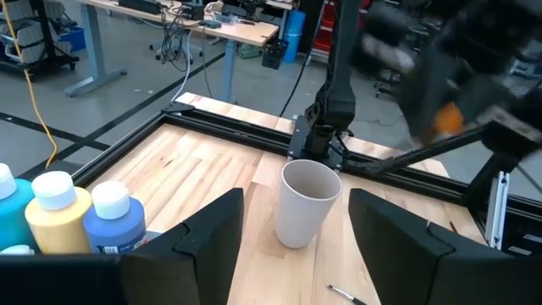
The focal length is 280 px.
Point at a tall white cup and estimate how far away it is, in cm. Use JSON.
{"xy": [311, 185], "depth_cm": 40.7}
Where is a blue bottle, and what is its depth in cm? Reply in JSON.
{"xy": [113, 221], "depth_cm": 23.7}
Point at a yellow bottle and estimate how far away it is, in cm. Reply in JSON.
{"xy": [59, 206], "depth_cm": 23.3}
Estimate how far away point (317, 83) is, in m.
3.656
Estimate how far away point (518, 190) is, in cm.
242.4
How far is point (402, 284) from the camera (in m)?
0.071
